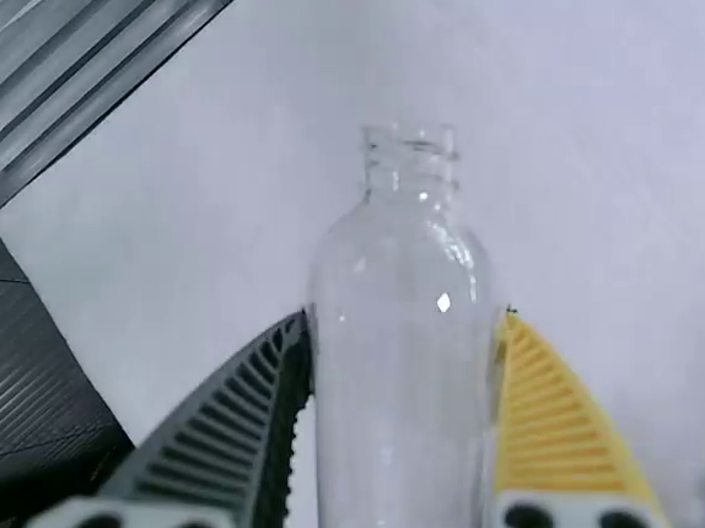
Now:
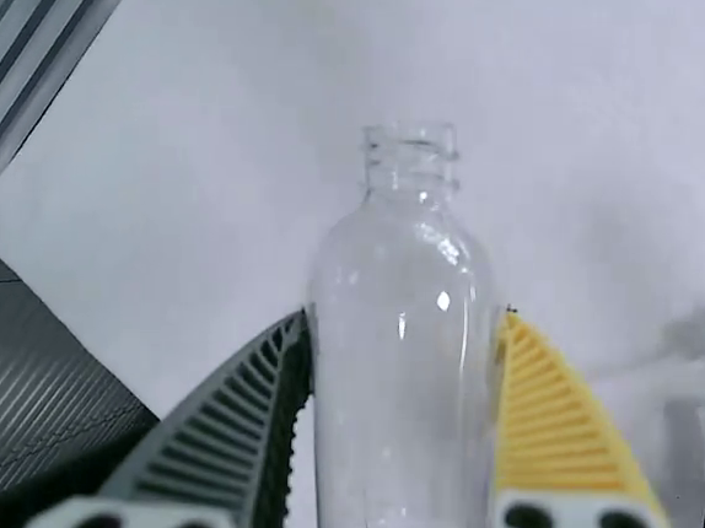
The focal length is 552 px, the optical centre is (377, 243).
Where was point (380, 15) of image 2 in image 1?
[447, 94]
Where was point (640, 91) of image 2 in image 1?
[693, 212]
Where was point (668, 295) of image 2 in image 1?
[699, 422]
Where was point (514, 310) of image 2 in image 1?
hidden
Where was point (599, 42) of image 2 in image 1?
[659, 158]
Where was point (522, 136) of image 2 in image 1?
[570, 235]
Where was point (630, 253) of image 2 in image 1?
[665, 372]
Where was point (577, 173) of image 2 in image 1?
[621, 281]
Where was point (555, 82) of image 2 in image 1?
[610, 189]
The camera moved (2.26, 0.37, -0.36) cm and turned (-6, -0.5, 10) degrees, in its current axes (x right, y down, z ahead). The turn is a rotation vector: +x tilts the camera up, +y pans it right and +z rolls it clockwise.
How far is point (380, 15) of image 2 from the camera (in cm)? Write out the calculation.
Match in image 1: (447, 94)
Lens distortion: small
Without the rotation = (447, 94) rotated by (6, 0.5, -10) degrees = (421, 19)
Shift in x = 421 - 380 = 41 px
Pixels from centre = 421 - 377 = 44 px
Depth = (focal length · move right - pixels from centre · move ahead) / shift = (552 · 2.26 - 44 · (-0.36)) / 41 = (1247.52 - (-15.84)) / 41 = 1263.36 / 41 = 30.8 cm
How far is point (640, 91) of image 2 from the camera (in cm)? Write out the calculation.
Match in image 1: (693, 212)
Lens distortion: small
Without the rotation = (693, 212) rotated by (6, 0.5, -10) degrees = (689, 97)
Shift in x = 689 - 640 = 49 px
Pixels from centre = 689 - 377 = 312 px
Depth = (focal length · move right - pixels from centre · move ahead) / shift = (552 · 2.26 - 312 · (-0.36)) / 49 = (1247.52 - (-112.32)) / 49 = 1359.84 / 49 = 27.8 cm
